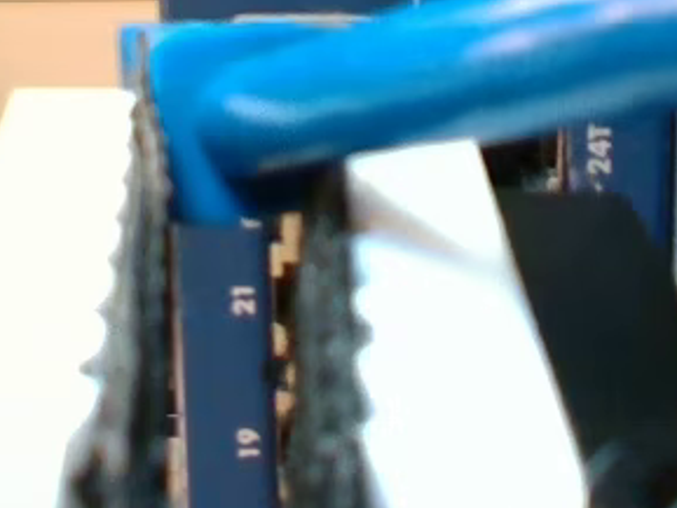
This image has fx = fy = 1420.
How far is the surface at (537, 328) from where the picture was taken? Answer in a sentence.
The surface at (537, 328) appears at a camera distance of 3.2 in.
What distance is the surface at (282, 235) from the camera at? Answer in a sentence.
Along the camera's viewing axis, the surface at (282, 235) is 5.4 in out.
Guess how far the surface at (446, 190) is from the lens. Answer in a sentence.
From the viewpoint of this photo, the surface at (446, 190) is 3.8 in away.
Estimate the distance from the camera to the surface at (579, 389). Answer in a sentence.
In this image, the depth of the surface at (579, 389) is roughly 3.0 in.
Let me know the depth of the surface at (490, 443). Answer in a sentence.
The surface at (490, 443) sits 2.8 in from the camera.
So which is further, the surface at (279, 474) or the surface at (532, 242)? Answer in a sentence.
Of the two, the surface at (279, 474) and the surface at (532, 242), the farther is the surface at (279, 474).
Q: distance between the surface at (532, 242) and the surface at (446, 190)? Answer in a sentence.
Measured point to point, the surface at (532, 242) and the surface at (446, 190) are 0.3 in apart.
